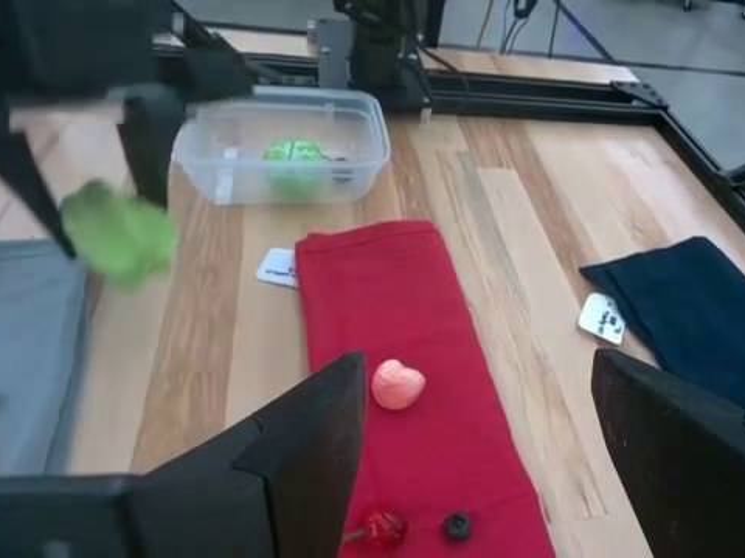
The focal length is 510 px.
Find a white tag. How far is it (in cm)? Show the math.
Pixel: (602, 320)
Endpoints: (584, 308), (624, 325)
Size in the image = √((624 - 584)² + (325 - 308)²) = 43 px
True size ≈ 3.4 cm
Distance from the camera = focal length · true size / size in the image = 510 · 3.4 / 43 = 40.3 cm
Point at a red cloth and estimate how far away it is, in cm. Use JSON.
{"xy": [381, 293], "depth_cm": 37.1}
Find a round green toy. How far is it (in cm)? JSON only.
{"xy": [295, 183], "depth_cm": 41.6}
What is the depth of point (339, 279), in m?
0.371
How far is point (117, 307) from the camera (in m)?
0.337
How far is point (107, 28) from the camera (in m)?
0.210
